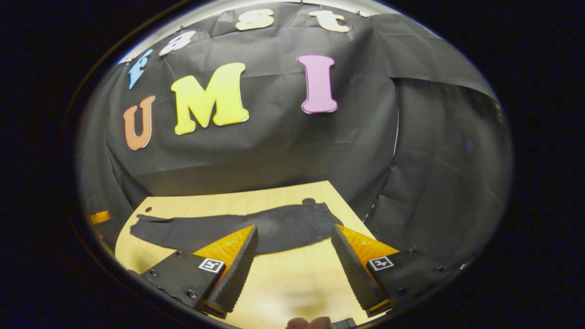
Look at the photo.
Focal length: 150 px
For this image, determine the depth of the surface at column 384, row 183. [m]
0.832 m
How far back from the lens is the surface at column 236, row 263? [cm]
7.3 cm
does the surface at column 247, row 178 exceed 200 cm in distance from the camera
no
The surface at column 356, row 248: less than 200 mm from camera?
yes
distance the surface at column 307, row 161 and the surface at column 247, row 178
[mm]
305 mm
